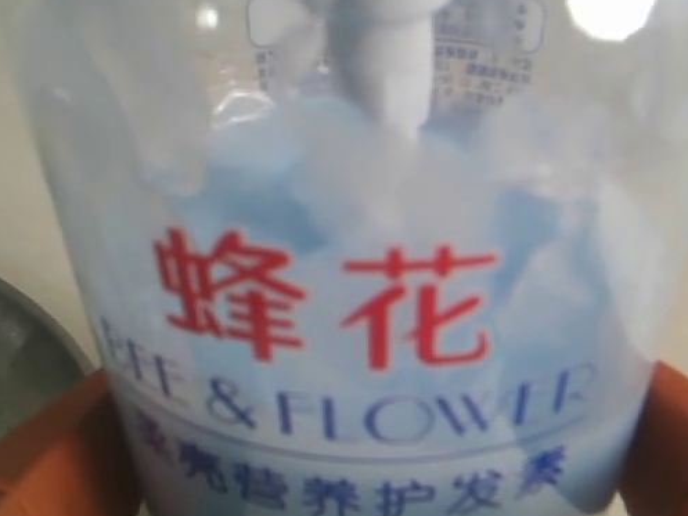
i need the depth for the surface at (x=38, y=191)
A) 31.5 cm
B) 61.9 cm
A)
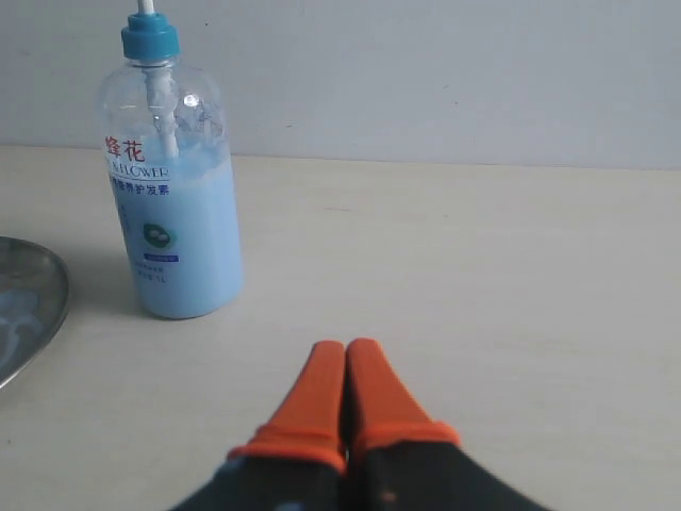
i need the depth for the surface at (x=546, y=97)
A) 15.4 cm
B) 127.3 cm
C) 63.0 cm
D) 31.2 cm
C)
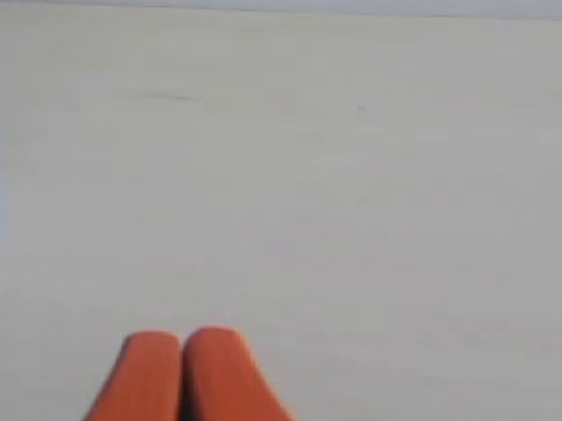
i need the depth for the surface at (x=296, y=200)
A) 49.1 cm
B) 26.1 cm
A)
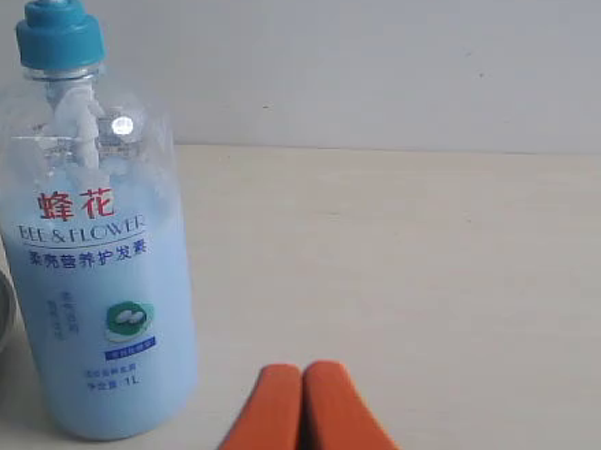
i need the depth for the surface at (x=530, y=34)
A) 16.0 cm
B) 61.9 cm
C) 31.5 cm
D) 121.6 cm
B)
